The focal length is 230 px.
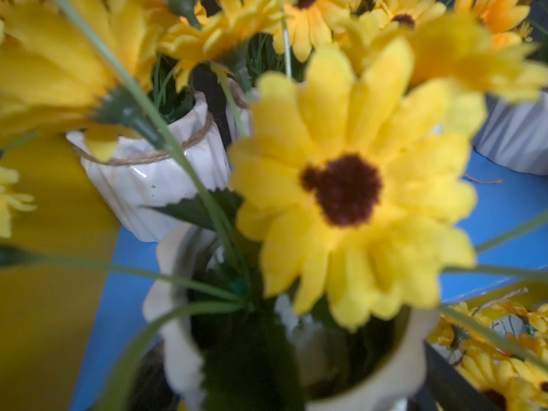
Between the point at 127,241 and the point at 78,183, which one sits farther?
the point at 127,241

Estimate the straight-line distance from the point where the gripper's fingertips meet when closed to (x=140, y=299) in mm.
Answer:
107

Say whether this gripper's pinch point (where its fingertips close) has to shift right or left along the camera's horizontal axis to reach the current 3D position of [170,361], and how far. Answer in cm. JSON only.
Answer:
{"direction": "left", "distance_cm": 3.2}

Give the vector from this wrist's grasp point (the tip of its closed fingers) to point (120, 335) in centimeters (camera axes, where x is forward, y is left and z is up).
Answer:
(4.4, 9.5, -2.0)

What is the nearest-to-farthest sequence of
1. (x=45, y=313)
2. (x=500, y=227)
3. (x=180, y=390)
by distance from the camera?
(x=180, y=390), (x=45, y=313), (x=500, y=227)

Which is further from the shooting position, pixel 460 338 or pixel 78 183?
pixel 78 183

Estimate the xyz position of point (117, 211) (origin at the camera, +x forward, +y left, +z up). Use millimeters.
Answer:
(167, 107, -4)

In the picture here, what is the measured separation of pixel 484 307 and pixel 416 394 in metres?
0.133

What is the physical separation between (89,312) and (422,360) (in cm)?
17.1

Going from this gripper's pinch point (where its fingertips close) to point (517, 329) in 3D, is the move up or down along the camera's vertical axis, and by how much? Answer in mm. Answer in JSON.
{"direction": "down", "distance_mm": 29}

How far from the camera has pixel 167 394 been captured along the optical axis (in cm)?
8.4

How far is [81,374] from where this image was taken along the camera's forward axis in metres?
0.127

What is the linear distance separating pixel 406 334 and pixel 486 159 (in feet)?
0.849

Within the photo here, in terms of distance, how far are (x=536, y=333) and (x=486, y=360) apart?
0.062m

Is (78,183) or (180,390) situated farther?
(78,183)

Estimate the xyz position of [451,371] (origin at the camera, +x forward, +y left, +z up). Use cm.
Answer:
(6.4, -5.3, -4.6)

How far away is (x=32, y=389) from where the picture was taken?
104 millimetres

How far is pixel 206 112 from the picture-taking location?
16.0 centimetres

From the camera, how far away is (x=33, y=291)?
114mm

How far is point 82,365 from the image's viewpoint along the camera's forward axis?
0.130 meters

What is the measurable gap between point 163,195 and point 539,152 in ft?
1.026

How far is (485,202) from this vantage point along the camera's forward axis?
0.185 m

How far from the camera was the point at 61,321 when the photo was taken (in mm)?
125

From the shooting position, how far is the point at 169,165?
0.468ft

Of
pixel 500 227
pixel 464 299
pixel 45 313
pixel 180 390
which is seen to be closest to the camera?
pixel 180 390

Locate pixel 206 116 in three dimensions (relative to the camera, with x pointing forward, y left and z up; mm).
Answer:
(160, 45, 57)

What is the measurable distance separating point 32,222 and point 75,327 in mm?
56
